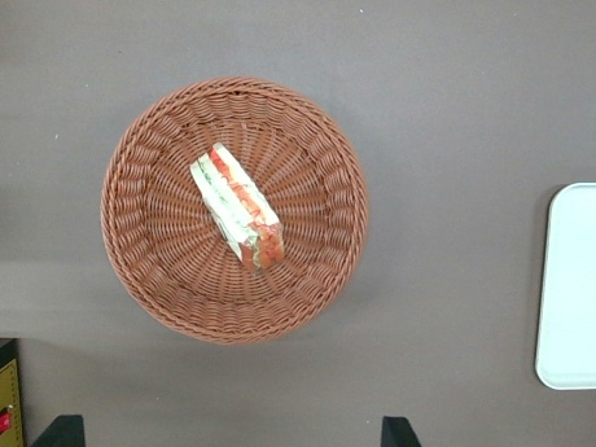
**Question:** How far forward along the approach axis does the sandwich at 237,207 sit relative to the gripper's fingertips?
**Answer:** The sandwich at 237,207 is 34.8 cm ahead.

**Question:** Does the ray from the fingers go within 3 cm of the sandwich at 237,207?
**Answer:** Nope.

